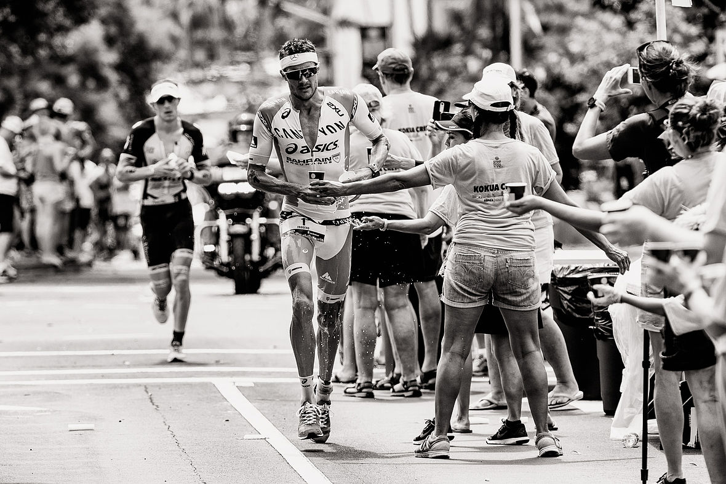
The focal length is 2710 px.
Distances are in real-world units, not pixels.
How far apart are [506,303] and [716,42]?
14.9 m

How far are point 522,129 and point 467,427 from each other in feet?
7.08

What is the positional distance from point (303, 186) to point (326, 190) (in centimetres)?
57

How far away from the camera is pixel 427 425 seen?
1637 centimetres

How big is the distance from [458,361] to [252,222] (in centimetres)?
2375

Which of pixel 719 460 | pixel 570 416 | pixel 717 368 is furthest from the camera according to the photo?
pixel 570 416

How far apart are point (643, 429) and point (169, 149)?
36.9 ft

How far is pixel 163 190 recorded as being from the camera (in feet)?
79.5

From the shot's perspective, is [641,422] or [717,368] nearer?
[717,368]

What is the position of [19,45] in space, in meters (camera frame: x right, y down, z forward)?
(-7.95, -4.55, 62.72)

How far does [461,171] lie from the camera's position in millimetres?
15242

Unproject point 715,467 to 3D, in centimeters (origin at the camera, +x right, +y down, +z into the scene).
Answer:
(159, 101, 1216)

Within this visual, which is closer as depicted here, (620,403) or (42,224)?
(620,403)

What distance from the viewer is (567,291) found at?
65.0ft

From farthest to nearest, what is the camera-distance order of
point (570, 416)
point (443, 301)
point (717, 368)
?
1. point (570, 416)
2. point (443, 301)
3. point (717, 368)

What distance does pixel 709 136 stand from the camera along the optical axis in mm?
12484

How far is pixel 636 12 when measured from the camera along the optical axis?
1973 inches

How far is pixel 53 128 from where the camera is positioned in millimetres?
45344

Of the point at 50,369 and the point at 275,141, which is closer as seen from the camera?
the point at 275,141

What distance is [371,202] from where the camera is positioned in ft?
68.8

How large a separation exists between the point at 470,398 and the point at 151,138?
494 cm

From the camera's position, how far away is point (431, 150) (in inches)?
910

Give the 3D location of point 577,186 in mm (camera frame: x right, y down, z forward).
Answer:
(5820, -1520, 73437)
